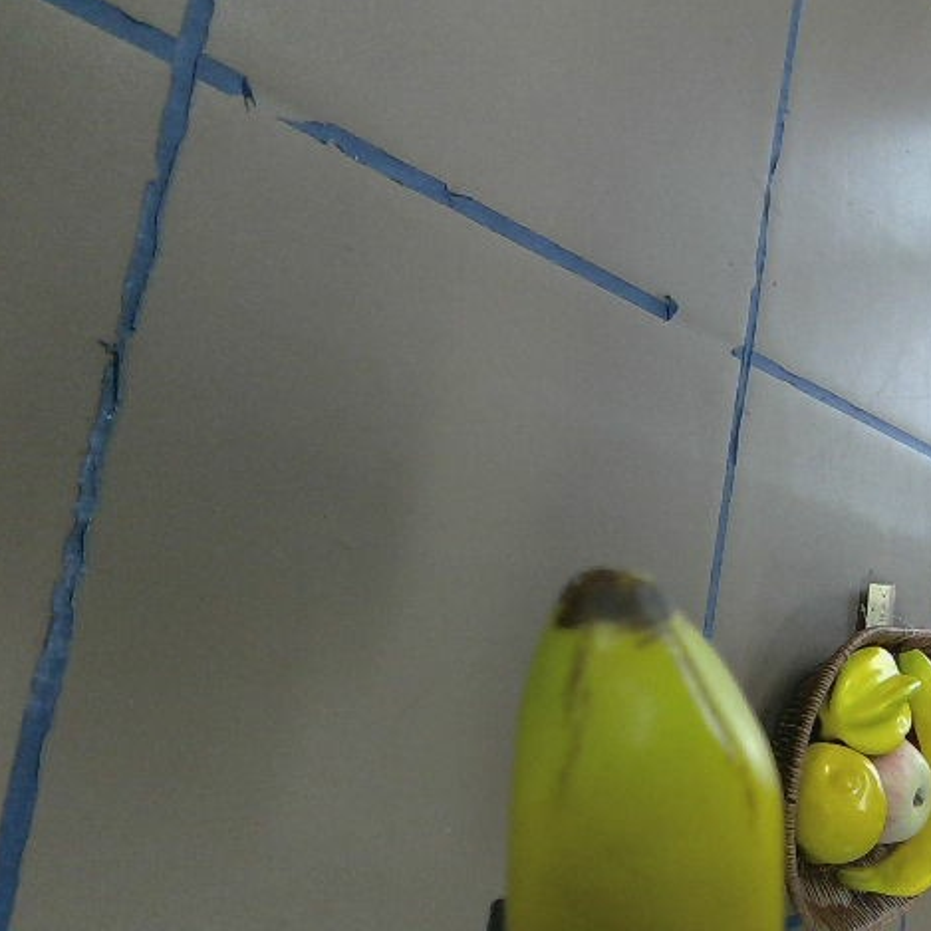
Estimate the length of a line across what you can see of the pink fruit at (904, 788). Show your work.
True size: about 6.3 cm
Opposite edges: (900, 747), (909, 836)
Size in the image = sqrt((909 - 900)^2 + (836 - 747)^2) = 89 px
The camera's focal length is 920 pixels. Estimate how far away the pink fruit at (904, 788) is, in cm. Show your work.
Depth = focal length * true size / size in the image = 920 * 6.3 / 89 = 65.1 cm
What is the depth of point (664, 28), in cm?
54.0
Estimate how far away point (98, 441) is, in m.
0.315
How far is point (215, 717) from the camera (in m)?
0.351
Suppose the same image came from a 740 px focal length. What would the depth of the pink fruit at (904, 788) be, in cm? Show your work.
Depth = focal length * true size / size in the image = 740 * 6.3 / 89 = 52.4 cm
